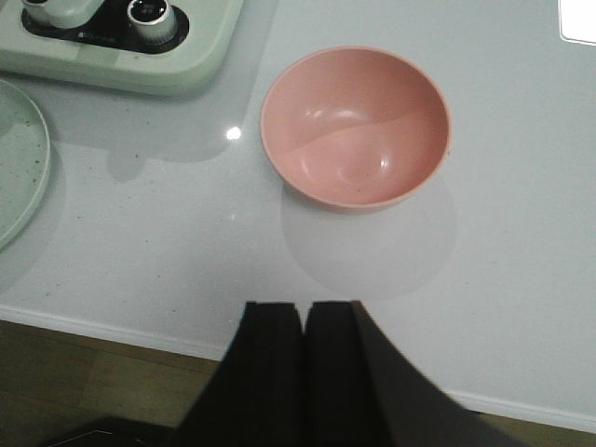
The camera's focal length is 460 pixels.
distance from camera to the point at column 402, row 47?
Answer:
425 mm, roughly.
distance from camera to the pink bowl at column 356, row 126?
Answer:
366 mm, roughly.
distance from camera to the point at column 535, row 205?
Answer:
361 mm, roughly.
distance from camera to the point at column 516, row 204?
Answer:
361 mm, roughly.
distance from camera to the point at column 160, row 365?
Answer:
1014 mm, roughly.
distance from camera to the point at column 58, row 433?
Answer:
993 mm, roughly.
